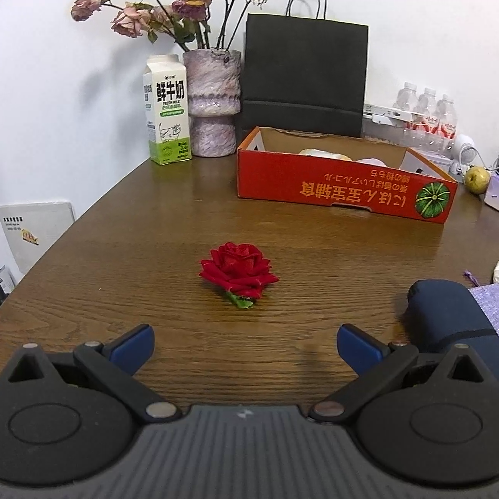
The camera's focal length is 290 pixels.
Not the length, the width: how wide is the artificial rose at column 240, row 269?
=> Around 5.2cm, I'd say.
Which is at less depth: the milk carton or the artificial rose at column 240, row 269?
=> That's the artificial rose.
Which one is closer to the lens, the black paper bag or the red cardboard box, in this image?
=> Looks like the red cardboard box.
How far away does the vase sit from the point where this was shot?
=> That's 47.9cm.
